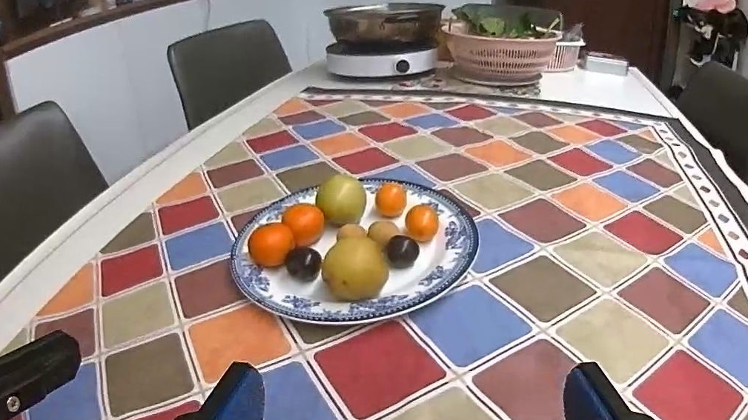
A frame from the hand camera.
- I need the blue-and-white plate near <450, 253> at the orange near <268, 243>. Do I move it left or right in the picture?
- Left
- Based on the photo, is the large yellow-green fruit near <355, 270> narrow enough to grip with fingers that open to 2.8 centimetres? Yes or no?
- No
- How far should the large yellow-green fruit near <355, 270> move left/right, up/down and forward/back, in the camera's frame, to reach where the blue-and-white plate near <450, 253> is?
- Right: 7.2 centimetres, up: 1.0 centimetres and forward: 5.7 centimetres
